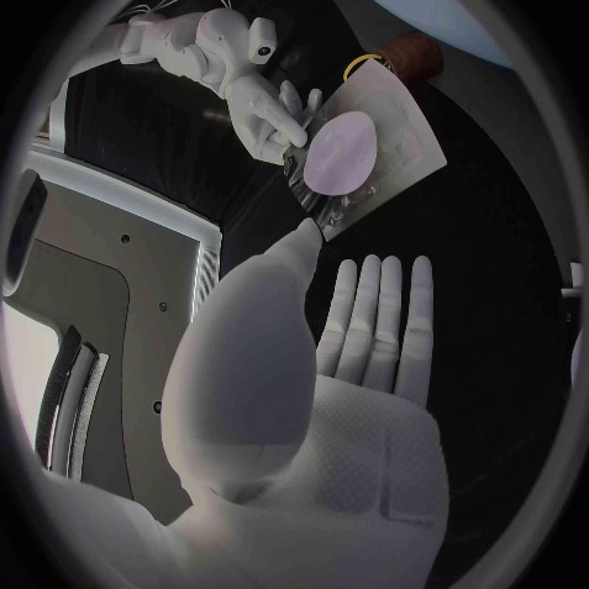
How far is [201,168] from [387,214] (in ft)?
4.50

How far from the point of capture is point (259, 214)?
1178mm

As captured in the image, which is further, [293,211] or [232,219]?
[232,219]

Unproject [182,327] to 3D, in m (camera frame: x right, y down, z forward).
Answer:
(-0.915, 0.216, 1.171)

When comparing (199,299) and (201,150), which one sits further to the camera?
(199,299)

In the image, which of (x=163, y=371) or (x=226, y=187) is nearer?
(x=163, y=371)

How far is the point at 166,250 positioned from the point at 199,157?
2.223ft

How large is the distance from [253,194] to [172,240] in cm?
80.0

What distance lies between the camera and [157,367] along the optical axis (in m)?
0.95

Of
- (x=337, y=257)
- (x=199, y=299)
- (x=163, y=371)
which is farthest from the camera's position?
(x=199, y=299)

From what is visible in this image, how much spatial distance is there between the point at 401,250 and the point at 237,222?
1335 mm

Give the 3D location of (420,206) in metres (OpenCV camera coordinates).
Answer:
(0.465, -0.260, 0.483)

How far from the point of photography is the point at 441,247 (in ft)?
1.40

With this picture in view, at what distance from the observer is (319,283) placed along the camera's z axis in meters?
0.76

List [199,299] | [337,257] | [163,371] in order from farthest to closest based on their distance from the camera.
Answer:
1. [199,299]
2. [163,371]
3. [337,257]

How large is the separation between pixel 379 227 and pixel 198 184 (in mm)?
1455

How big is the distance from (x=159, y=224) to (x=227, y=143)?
806 millimetres

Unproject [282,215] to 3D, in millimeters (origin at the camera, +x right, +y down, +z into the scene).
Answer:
(-77, -394, 993)

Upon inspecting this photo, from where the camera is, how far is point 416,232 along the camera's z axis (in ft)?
1.61

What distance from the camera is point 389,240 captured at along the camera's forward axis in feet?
1.84

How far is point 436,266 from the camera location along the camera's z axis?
431mm

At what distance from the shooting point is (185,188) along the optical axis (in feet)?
3.95

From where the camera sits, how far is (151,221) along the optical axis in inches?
42.48
